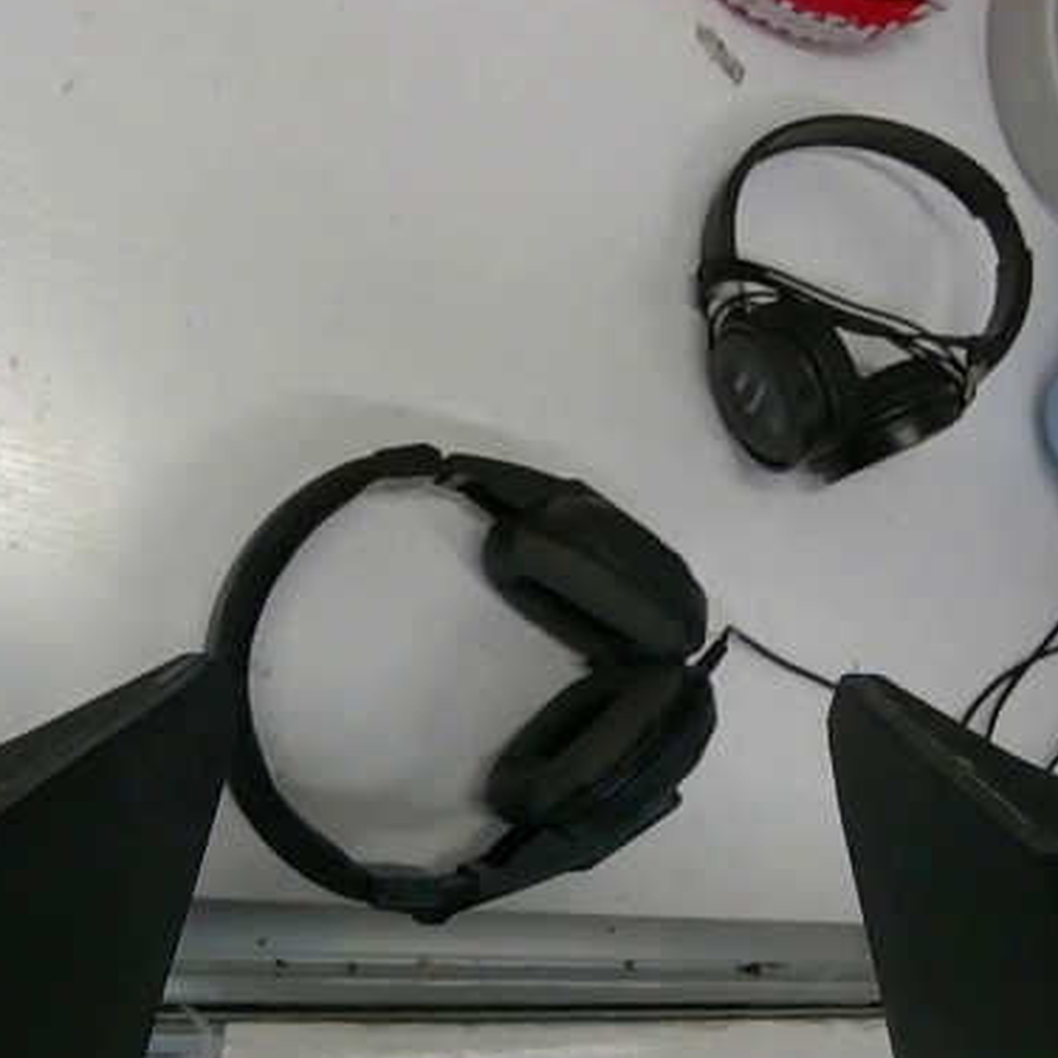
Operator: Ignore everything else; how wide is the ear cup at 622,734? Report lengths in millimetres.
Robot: ~88 mm.
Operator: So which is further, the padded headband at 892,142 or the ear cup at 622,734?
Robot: The padded headband.
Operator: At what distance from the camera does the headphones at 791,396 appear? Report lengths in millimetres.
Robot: ~433 mm.
